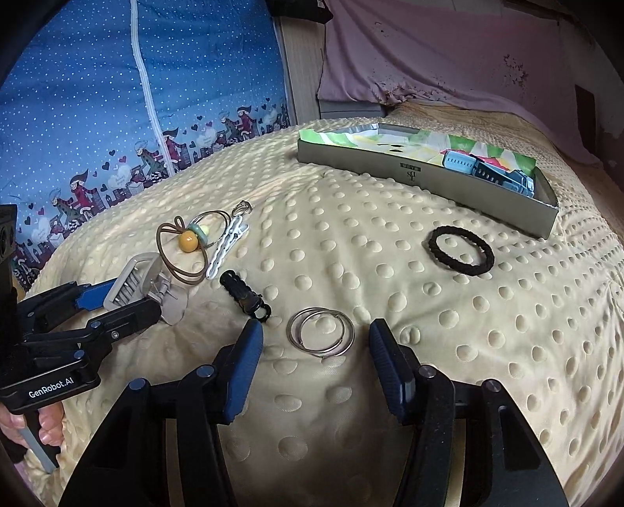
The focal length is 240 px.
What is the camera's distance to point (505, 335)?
8.9 centimetres

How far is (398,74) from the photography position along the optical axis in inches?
42.45

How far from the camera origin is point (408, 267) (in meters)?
0.139

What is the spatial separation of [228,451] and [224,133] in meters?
1.067

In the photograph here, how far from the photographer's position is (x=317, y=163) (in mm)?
322

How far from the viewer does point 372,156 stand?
0.827ft

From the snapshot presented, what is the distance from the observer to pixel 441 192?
0.717 ft

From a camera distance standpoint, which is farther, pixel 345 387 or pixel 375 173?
pixel 375 173

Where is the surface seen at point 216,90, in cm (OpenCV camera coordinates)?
(-40.1, -69.2, 78.9)

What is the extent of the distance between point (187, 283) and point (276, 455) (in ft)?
0.451

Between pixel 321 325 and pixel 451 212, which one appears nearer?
pixel 321 325

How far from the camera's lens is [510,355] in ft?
0.263

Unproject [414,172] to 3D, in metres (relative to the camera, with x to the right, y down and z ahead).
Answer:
(0.108, -0.086, 0.228)

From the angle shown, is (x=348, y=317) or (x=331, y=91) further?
(x=331, y=91)

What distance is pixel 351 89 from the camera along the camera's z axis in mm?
1172

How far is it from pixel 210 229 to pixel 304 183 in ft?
0.394

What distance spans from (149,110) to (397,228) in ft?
3.101

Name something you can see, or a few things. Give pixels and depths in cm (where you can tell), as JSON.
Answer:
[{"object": "open tin box", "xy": [425, 177], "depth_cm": 22.2}, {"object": "black barrette", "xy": [243, 295], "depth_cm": 14.6}, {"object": "black scrunchie", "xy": [433, 250], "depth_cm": 14.8}, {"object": "yellow bead", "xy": [187, 241], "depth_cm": 18.5}, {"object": "small ring", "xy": [242, 209]}, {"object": "white chain clip", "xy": [222, 251]}]
